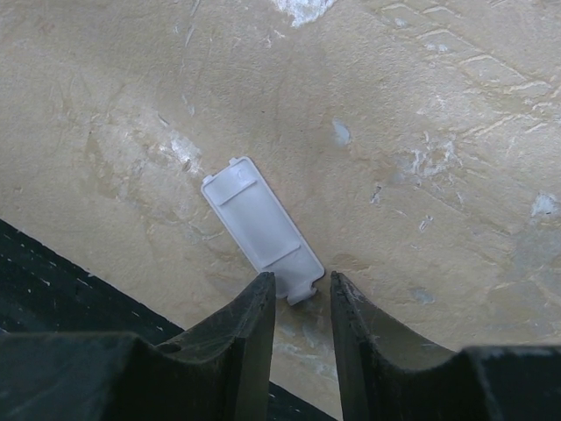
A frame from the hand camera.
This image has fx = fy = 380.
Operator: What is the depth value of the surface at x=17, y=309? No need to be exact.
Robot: 19 centimeters
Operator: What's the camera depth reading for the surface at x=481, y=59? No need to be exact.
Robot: 12 centimeters
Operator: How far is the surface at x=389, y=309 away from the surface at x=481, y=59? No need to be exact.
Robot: 10 centimeters
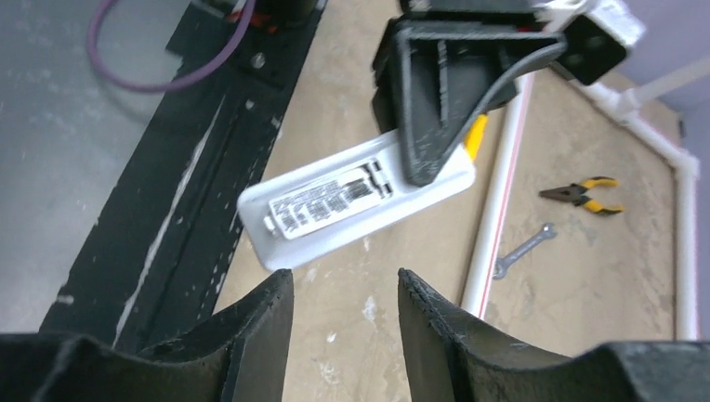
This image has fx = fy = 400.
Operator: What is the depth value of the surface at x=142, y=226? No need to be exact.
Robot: 33 centimeters
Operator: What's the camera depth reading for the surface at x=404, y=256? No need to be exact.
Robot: 43 centimeters
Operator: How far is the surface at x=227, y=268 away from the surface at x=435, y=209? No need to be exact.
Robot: 24 centimeters
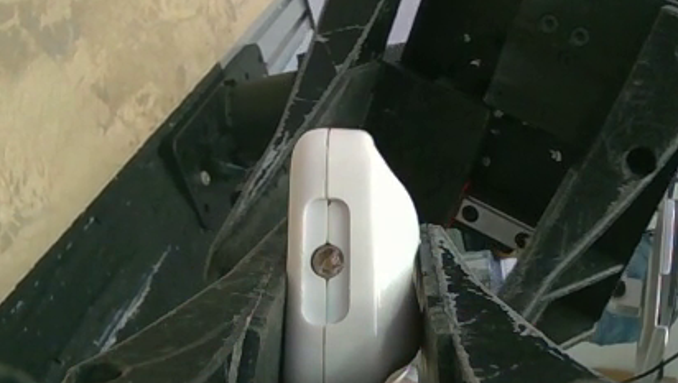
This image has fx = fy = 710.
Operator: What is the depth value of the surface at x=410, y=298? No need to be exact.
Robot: 12 centimeters
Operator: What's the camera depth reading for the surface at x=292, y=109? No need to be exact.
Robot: 20 centimeters
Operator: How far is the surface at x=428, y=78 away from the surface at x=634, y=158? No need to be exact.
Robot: 7 centimeters
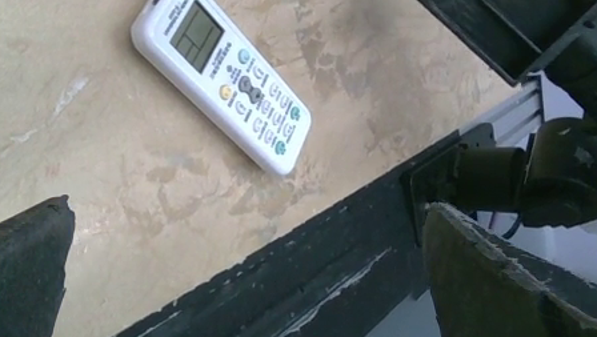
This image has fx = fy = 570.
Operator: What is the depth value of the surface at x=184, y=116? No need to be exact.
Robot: 31 centimeters
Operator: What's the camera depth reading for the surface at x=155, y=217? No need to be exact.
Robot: 30 centimeters
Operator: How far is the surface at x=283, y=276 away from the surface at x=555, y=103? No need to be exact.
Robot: 58 centimeters
